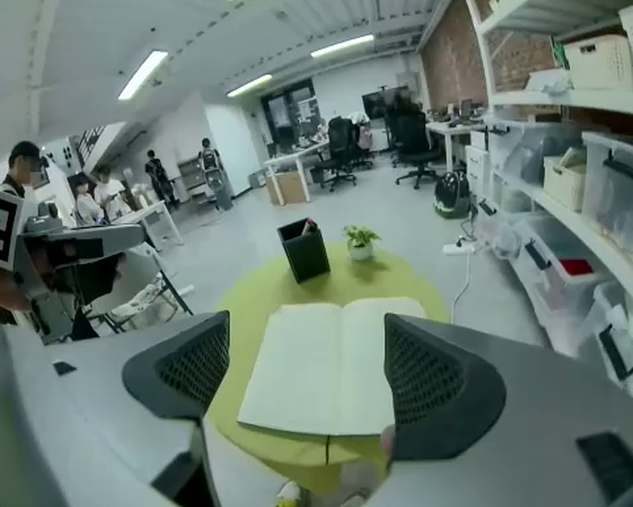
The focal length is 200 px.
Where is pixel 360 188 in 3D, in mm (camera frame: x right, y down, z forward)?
(677, -973, 2867)

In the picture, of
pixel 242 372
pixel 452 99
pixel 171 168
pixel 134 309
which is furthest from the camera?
pixel 171 168

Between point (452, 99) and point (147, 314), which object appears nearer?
point (147, 314)

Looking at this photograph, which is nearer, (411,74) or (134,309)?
(134,309)

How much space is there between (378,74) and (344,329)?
5.470m

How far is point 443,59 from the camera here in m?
2.051

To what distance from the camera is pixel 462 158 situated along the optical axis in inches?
102.38

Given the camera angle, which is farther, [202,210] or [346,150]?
[202,210]

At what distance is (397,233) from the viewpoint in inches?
66.33

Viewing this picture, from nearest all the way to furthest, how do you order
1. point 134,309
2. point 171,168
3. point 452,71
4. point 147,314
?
point 134,309 < point 147,314 < point 452,71 < point 171,168

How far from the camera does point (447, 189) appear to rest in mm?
1519

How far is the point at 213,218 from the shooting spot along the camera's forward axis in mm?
3442

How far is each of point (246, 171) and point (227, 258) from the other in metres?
3.374

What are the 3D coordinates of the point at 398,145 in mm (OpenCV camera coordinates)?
(1092, -1373, 2241)

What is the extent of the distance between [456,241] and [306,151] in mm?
2275

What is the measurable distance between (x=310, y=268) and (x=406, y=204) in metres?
1.985

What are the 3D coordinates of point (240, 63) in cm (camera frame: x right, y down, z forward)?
(-147.6, -366.1, 265.3)

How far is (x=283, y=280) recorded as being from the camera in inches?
19.49

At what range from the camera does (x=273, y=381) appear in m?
0.283

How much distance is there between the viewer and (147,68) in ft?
4.043

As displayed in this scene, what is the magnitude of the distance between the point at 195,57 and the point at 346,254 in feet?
12.513

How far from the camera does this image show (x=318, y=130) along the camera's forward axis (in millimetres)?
3959

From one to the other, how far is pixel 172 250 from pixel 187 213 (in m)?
1.999
